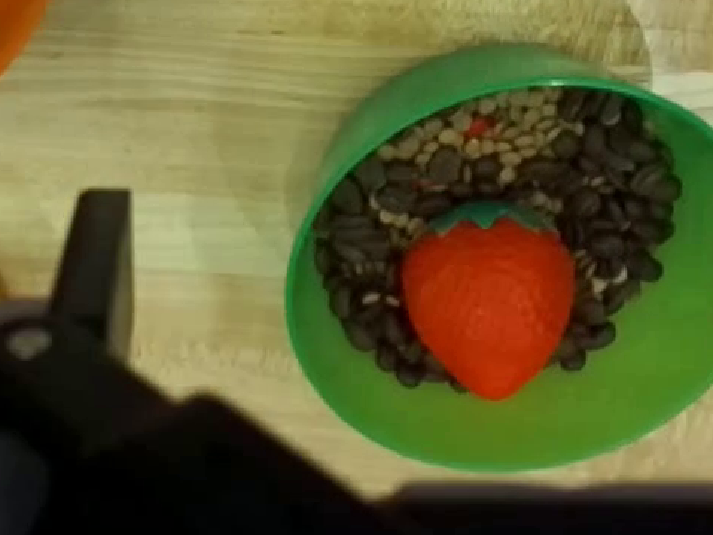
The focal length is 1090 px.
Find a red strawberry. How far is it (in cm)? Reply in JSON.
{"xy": [486, 276], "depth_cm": 27.3}
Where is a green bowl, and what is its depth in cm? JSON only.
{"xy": [584, 413], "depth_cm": 30.3}
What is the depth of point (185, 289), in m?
0.330
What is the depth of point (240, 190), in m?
0.315
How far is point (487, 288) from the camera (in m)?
0.272
